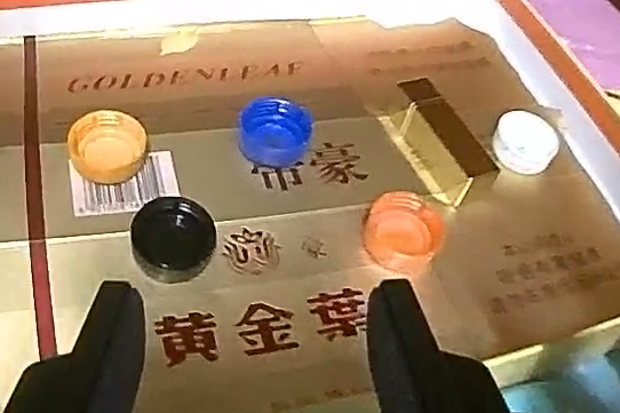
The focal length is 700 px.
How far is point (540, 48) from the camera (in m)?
0.354
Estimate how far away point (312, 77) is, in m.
0.340
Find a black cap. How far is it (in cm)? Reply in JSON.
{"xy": [169, 235], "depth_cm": 24.2}
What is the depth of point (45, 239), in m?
0.245
